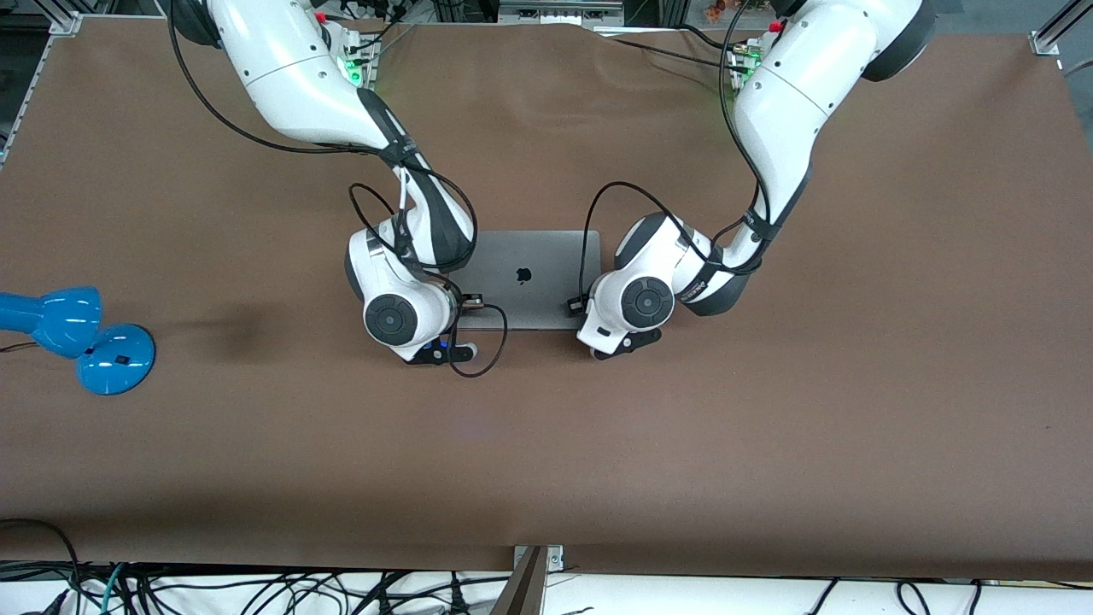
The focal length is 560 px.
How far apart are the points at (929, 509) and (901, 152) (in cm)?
74.3
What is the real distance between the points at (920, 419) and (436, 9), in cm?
201.2
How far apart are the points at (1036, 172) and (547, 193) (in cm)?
106.4
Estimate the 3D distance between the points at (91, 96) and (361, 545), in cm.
118.4
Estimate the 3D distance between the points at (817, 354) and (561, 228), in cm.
56.0
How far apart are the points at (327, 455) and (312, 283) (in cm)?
34.4
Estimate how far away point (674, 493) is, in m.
0.994
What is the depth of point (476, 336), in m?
1.090
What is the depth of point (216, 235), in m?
1.157
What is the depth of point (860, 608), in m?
0.944
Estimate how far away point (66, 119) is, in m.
1.254
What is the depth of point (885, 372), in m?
1.061
